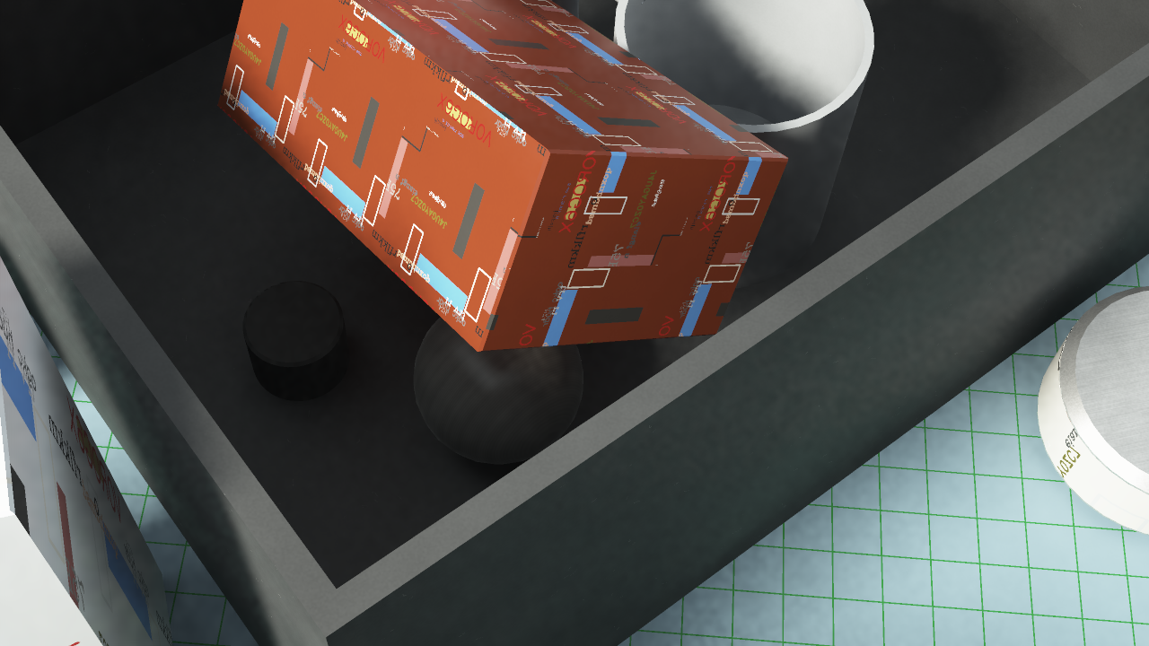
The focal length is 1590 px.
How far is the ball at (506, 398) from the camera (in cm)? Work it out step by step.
Real size ≈ 5.4 cm
Endpoints: (414, 380), (576, 413)
Size in the image = √((576 − 414)² + (413 − 380)²) = 165 px
Distance = focal length × real size ÷ size in the image = 1590 × 5.4 ÷ 165 = 52.0 cm
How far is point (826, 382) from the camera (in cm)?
44.7
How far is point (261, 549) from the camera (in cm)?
35.3
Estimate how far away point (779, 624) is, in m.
0.524
